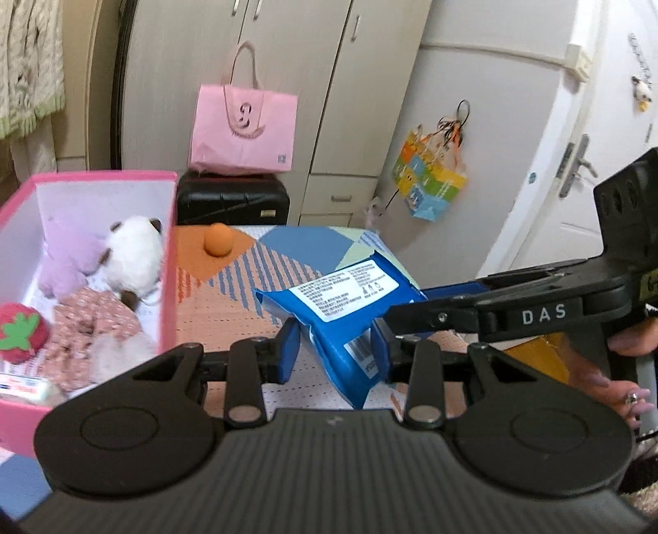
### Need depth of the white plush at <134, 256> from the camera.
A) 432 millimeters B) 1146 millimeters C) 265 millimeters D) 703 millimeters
C)

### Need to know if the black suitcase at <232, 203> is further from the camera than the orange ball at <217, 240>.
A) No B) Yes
B)

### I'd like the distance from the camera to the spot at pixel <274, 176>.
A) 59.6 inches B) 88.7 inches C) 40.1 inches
C)

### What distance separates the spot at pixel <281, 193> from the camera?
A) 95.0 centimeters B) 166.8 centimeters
A)

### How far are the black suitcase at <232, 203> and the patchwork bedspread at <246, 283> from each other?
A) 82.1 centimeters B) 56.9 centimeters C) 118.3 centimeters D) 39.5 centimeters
B)

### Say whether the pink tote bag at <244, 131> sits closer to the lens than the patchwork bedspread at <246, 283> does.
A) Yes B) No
B)

